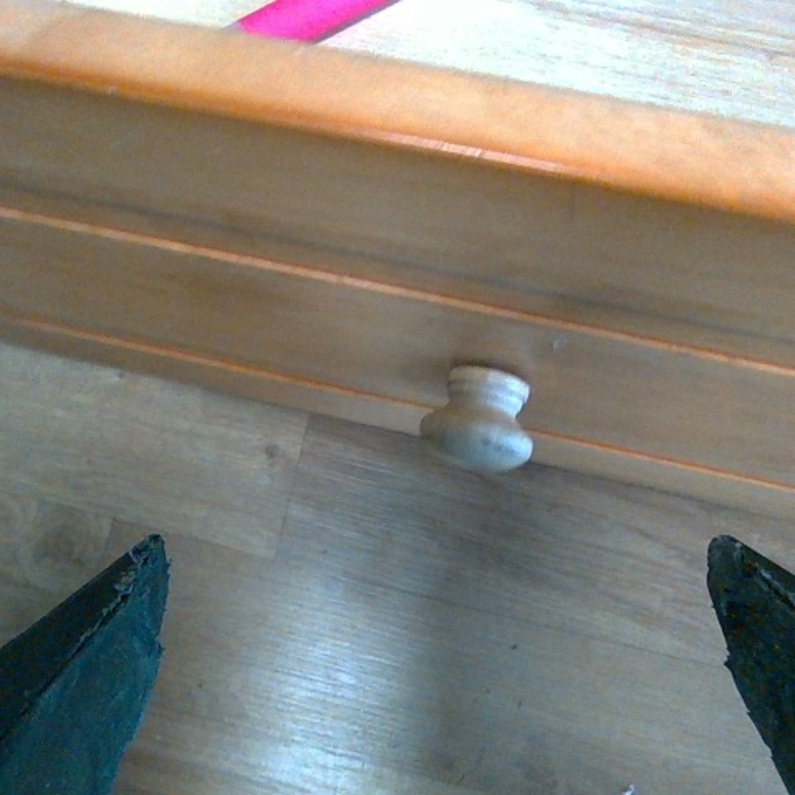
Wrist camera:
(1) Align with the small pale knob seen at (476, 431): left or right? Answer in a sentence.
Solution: With respect to the fingers, the small pale knob seen at (476, 431) is located on the right.
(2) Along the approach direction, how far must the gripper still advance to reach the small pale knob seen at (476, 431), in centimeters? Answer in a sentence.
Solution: Ignoring sideways offset, the small pale knob seen at (476, 431) is ahead of the fingertips along the gripper's axis by 4 centimeters.
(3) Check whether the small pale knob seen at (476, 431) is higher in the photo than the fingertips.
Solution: Yes.
